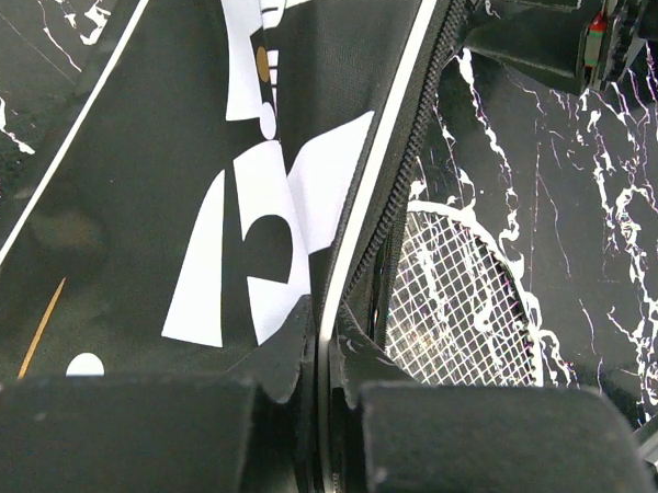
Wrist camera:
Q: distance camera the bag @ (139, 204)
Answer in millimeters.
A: about 229 millimeters
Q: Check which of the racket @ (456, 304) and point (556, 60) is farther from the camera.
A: the racket @ (456, 304)
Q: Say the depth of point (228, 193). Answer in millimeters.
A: about 224 millimeters
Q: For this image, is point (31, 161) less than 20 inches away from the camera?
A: yes
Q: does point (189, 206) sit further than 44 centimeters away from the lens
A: no
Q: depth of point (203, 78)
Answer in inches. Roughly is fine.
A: about 9 inches
